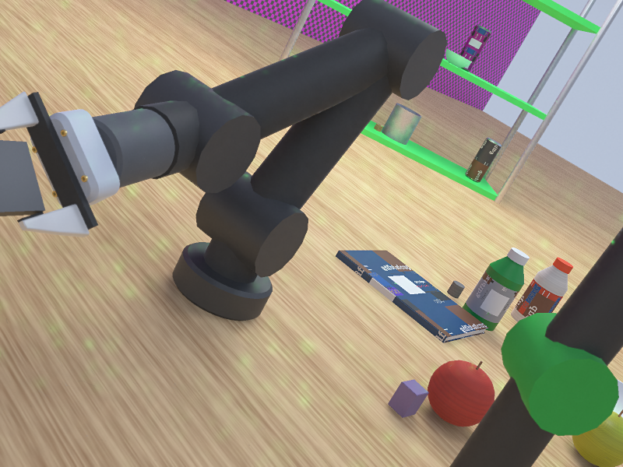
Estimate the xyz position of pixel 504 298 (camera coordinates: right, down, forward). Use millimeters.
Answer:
(285, 96, 1081)

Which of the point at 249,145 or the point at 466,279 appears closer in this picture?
the point at 249,145

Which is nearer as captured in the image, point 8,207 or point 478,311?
point 8,207

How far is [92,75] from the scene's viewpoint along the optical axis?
4.323 ft

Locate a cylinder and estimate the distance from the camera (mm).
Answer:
(455, 289), 1162 mm

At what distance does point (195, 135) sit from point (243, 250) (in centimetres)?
15.1

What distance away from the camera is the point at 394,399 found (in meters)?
0.74

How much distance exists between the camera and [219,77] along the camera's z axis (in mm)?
1871

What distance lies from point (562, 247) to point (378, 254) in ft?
3.59

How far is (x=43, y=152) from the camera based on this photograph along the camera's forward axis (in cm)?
50.8

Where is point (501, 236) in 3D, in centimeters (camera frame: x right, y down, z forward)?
(46.6, 0.7, 178.6)

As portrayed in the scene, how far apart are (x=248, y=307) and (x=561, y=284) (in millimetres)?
643

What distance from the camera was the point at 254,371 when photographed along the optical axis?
2.223ft

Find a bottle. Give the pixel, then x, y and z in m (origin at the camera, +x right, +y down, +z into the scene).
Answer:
(497, 289), at (0.274, 0.082, 1.078)

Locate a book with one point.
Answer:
[413, 294]

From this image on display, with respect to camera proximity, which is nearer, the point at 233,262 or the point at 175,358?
the point at 175,358

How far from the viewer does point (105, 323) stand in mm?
632

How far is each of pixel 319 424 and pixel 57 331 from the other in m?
0.24

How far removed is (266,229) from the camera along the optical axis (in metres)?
0.70

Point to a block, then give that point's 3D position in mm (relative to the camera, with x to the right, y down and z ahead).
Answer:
[408, 398], at (97, 164, 730)

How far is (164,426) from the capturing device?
1.794 ft
